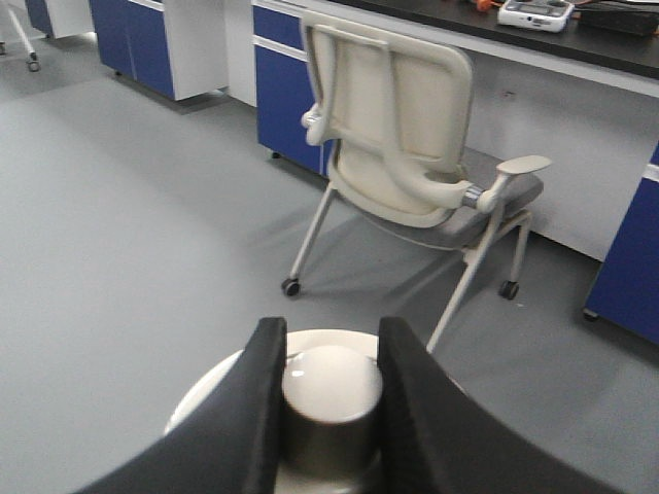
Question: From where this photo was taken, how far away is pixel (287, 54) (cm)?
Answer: 189.2

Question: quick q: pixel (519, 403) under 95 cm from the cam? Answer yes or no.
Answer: No

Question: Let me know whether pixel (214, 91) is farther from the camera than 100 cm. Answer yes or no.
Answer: Yes

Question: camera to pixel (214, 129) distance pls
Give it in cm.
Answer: 258.4

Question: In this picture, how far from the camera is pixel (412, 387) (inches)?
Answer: 3.5

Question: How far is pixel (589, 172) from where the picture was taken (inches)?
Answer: 64.9

